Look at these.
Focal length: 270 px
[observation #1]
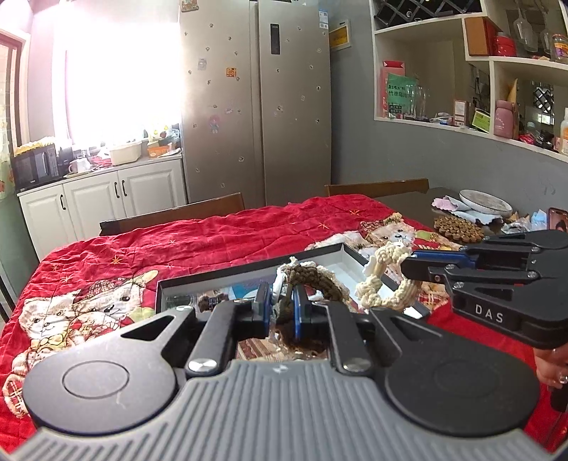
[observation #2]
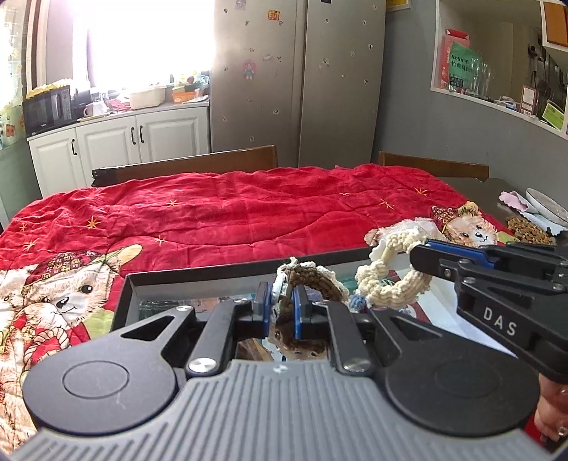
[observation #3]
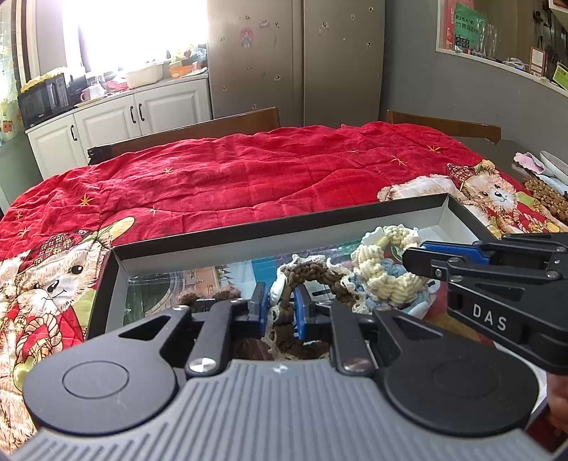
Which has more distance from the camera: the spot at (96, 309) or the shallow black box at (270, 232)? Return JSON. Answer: {"result": "shallow black box at (270, 232)"}
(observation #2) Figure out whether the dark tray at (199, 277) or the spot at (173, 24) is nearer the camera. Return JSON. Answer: {"result": "dark tray at (199, 277)"}
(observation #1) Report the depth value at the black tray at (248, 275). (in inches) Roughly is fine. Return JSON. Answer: {"result_in": 16}
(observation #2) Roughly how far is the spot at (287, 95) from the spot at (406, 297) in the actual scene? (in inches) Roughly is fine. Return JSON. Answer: {"result_in": 48}
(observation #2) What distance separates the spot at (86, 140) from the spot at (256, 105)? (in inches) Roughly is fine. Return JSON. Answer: {"result_in": 44}
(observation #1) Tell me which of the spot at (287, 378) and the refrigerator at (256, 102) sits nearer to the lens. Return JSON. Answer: {"result": "spot at (287, 378)"}
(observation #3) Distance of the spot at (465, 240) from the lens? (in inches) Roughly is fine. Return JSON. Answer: {"result_in": 8}
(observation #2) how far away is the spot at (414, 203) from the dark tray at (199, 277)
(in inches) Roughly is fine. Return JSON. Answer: {"result_in": 15}
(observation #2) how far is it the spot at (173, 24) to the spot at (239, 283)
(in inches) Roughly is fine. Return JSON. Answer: {"result_in": 82}
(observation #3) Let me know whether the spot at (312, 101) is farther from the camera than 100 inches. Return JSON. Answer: {"result": false}
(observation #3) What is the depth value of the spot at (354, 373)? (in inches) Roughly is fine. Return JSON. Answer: {"result_in": 2}
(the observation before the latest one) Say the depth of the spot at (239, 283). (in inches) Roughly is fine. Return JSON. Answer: {"result_in": 9}
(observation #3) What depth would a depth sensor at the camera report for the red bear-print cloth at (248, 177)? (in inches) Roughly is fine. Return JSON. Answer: {"result_in": 13}
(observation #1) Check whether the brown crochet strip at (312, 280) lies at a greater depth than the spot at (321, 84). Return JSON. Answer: {"result": false}
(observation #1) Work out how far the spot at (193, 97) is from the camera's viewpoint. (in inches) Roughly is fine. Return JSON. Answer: {"result_in": 48}
